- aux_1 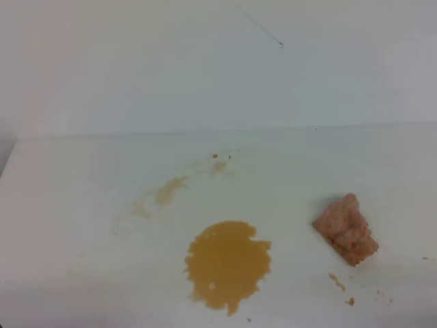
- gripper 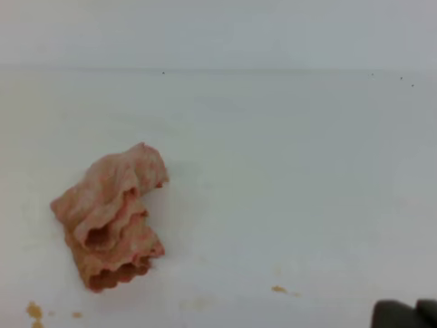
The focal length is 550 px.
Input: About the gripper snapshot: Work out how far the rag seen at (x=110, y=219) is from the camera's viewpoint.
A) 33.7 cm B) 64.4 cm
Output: A) 33.7 cm
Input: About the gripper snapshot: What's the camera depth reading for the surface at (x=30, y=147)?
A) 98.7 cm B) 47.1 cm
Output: B) 47.1 cm
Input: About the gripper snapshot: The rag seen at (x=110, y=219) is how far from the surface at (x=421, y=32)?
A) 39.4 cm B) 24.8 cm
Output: A) 39.4 cm
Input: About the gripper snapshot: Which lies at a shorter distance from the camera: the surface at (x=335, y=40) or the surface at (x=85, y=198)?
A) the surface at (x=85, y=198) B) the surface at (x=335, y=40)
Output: A) the surface at (x=85, y=198)
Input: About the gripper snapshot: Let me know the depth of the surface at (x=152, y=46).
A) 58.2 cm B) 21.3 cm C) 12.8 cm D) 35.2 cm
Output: A) 58.2 cm
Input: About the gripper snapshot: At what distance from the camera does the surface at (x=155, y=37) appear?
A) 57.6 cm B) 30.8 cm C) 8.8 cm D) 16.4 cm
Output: A) 57.6 cm
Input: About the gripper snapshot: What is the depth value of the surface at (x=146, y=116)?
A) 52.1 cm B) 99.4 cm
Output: A) 52.1 cm
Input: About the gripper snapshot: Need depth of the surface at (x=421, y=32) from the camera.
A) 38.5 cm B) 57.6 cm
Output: B) 57.6 cm
